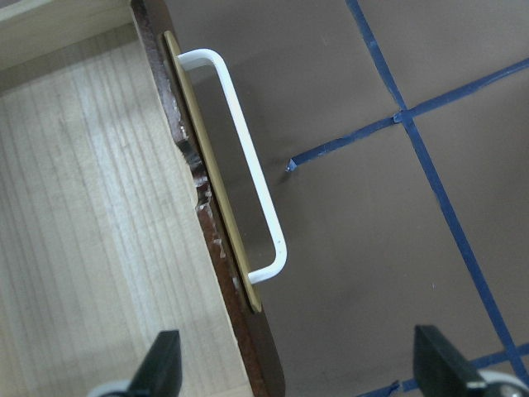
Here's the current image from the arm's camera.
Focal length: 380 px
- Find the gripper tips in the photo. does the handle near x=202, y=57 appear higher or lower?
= higher
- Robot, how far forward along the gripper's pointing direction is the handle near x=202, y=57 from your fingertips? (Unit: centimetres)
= 12.6
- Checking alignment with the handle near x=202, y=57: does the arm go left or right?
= left
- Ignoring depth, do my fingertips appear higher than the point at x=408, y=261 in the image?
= no
